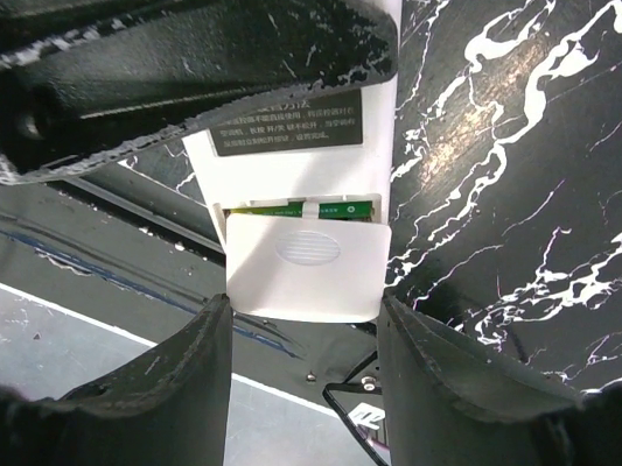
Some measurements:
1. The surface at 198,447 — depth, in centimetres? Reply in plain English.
Along the camera's viewing axis, the surface at 198,447 is 9.0 centimetres out.
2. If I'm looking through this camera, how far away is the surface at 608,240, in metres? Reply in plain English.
The surface at 608,240 sits 0.318 metres from the camera.
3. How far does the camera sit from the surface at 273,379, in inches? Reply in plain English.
From the viewpoint of this photo, the surface at 273,379 is 17.2 inches away.
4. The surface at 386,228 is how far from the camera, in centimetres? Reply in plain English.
From the viewpoint of this photo, the surface at 386,228 is 13.5 centimetres away.
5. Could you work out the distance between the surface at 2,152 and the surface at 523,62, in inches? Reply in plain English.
The surface at 523,62 lies at a distance from the surface at 2,152 of about 9.8 inches.
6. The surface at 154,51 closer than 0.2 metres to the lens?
Yes
